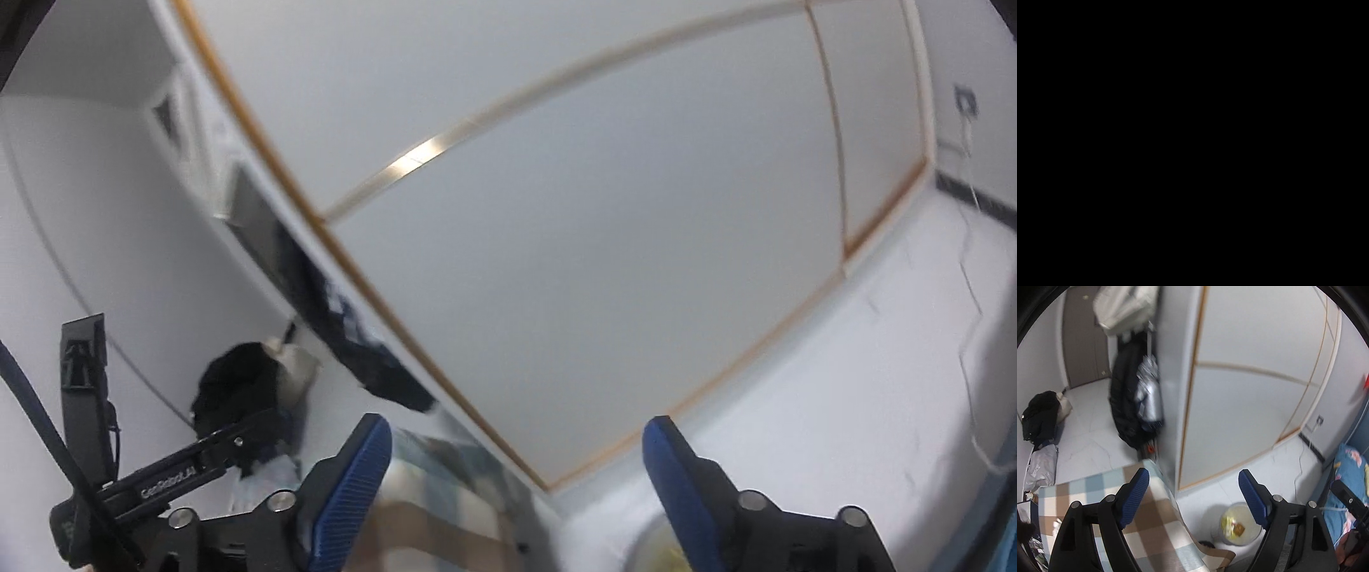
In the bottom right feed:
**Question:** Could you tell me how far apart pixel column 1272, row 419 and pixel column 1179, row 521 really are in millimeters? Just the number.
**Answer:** 584

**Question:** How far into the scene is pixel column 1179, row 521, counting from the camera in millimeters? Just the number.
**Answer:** 260

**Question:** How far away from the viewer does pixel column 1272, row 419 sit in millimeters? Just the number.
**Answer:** 571

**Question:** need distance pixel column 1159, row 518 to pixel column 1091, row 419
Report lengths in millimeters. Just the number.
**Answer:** 1278

